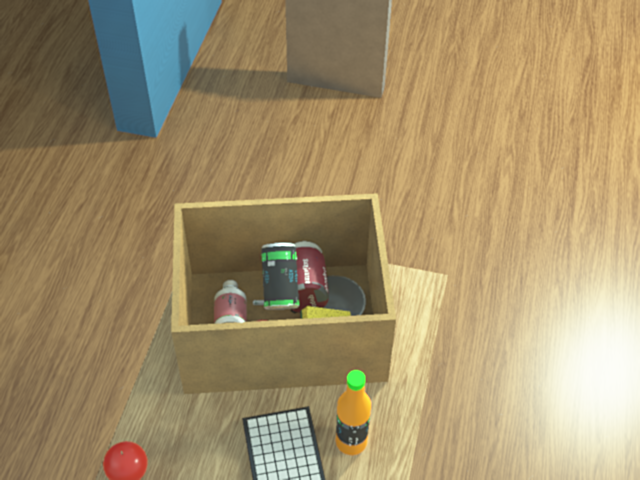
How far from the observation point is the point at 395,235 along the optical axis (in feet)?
10.077

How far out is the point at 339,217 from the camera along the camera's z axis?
1.918 meters

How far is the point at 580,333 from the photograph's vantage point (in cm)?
284.3

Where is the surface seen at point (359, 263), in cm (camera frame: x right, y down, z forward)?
(8.5, 5.0, 204.3)

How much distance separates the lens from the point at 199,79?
11.570 ft

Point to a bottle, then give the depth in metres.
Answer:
(230, 304), 1.883 metres

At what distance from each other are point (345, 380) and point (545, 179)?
162.0cm

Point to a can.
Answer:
(280, 276)

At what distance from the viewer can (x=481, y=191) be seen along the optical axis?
3.193m

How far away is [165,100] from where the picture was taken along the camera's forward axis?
3.352 m

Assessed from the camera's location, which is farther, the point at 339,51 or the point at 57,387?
the point at 339,51

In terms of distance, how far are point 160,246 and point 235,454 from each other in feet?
4.469

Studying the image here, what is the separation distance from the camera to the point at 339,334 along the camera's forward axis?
1.727m

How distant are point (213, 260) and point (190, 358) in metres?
0.301

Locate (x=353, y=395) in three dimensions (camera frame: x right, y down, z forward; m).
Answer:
(0.057, 0.266, 1.630)

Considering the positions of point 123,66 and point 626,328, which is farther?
point 123,66

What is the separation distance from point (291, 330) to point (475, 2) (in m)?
2.491

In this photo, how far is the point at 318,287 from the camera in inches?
72.76

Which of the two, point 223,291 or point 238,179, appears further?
point 238,179
